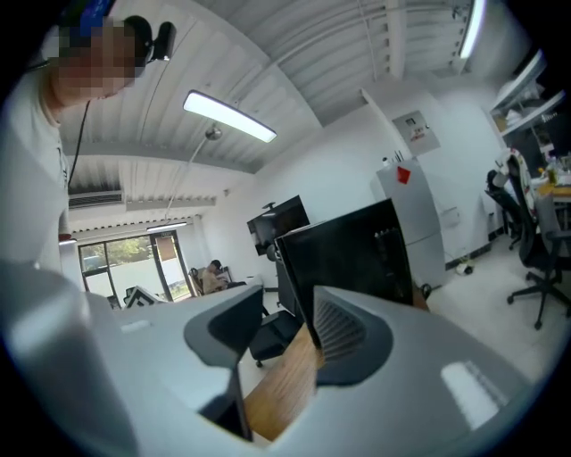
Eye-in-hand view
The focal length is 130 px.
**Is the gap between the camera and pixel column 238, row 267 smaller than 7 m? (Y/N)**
Y

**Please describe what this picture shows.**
The picture shows a fisheye view of an office-like room with white walls and a ribbed ceiling, with grey and black gripper jaws in the foreground, a black screen beyond them, office furniture, a person with a blurred face at the left, and another person seated in the background.

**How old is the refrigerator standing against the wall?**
The age of the refrigerator cannot be determined from the photo.

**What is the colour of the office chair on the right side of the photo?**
The office chair on the right side is black.

